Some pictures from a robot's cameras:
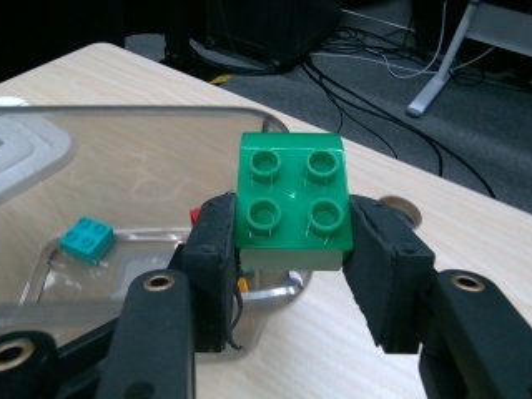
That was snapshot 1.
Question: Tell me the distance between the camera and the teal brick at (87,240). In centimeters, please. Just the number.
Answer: 31.1

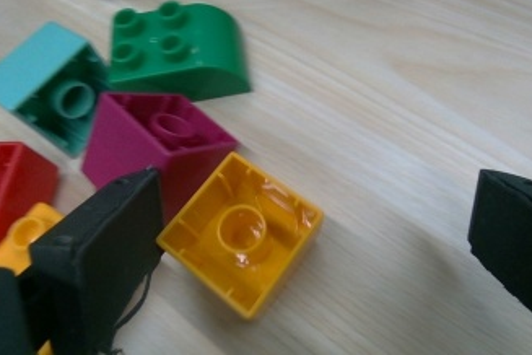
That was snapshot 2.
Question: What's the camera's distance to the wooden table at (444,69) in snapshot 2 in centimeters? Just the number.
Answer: 13.9

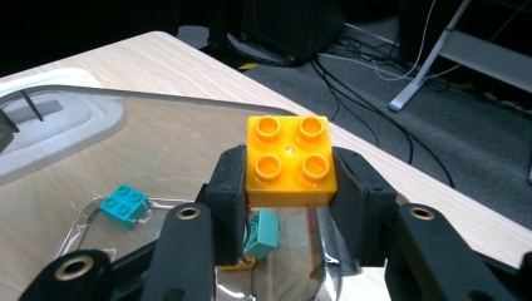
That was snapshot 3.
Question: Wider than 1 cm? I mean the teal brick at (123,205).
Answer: yep

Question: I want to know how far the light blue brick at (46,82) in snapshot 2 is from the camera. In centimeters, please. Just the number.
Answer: 10.8

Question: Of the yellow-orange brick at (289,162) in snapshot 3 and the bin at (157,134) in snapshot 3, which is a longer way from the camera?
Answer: bin

